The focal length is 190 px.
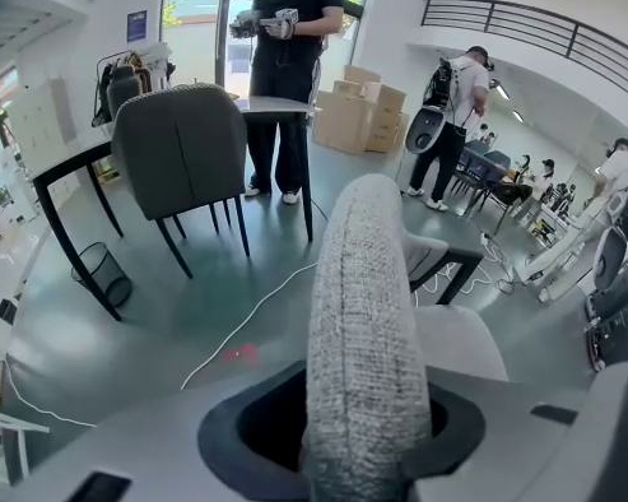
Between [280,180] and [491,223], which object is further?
[491,223]

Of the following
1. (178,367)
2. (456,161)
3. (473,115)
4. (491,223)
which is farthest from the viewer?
(491,223)

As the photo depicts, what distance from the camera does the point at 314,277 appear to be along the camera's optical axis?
1.01 m

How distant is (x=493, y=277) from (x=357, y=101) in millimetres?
2545

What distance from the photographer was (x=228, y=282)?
931mm

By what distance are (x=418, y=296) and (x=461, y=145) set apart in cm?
146.0

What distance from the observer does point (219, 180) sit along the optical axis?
0.63 m

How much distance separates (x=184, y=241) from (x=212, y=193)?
634mm

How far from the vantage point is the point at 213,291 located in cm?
88.5

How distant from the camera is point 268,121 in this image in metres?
0.65

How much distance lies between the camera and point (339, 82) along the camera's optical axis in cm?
215.0

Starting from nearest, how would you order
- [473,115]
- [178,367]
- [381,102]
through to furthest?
[178,367] → [473,115] → [381,102]

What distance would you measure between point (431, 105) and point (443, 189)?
2.648 feet

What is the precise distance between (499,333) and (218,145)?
1.68 metres

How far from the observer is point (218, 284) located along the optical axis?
35.95 inches

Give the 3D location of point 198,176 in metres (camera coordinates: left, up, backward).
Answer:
(0.378, 0.243, -0.568)

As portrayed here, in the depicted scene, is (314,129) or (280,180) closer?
(280,180)

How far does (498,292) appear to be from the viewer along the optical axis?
105.3cm

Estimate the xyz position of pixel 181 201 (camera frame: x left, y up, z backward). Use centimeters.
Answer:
(45.9, 17.2, -60.1)

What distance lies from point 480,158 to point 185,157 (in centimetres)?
242.7

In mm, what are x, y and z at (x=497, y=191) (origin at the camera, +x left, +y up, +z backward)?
(-1923, 668, -1489)

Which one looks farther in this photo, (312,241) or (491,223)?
(491,223)

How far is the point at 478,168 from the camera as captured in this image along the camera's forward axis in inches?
76.42
